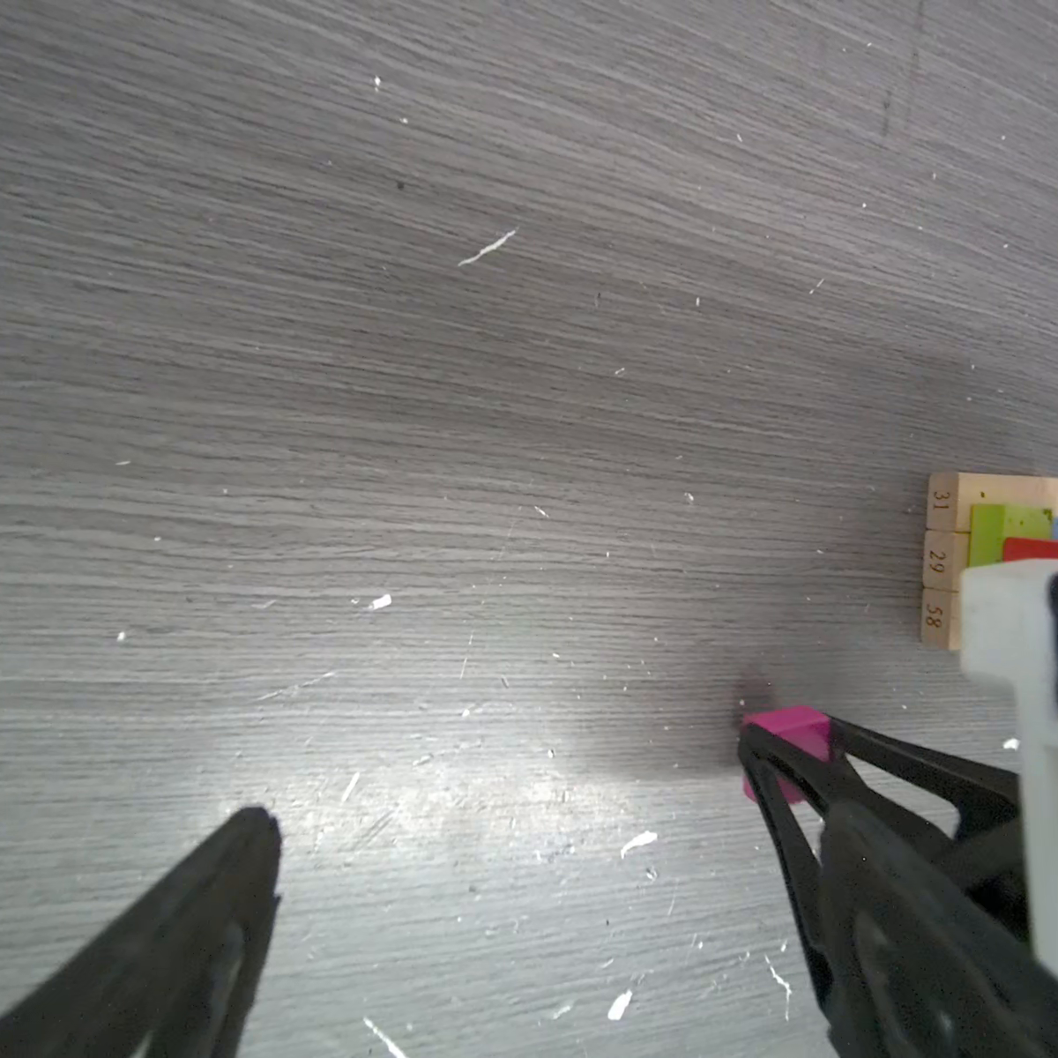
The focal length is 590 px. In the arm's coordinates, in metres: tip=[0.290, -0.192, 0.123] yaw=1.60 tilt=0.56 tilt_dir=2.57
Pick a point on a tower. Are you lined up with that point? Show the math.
Tower: at (1003, 535)
Where the gripper would land: (425, 666)
Offset right in the picture ≈ 0.236 m
Offset up in the picture ≈ 0.036 m
Picture right, in the arm's axes = (cos(yaw), sin(yaw)) = (cos(1.60), sin(1.60)) = (-0.029, 1.000)
Picture up, in the arm's axes = (-sin(yaw), cos(yaw)) = (-1.000, -0.029)
Move = offset right * picture right + offset up * picture up = 0.236 * (-0.029, 1.000) + 0.036 * (-1.000, -0.029) = (-0.043, 0.235) m
Goal = tip + move = (0.290, -0.192) + (-0.043, 0.235) = (0.247, 0.043) m
Distance to move = sqrt((-0.043)^2 + 0.235^2) = 0.239 m
Lined up (within 0.02 m)? 0.239 >= 0.02, so no
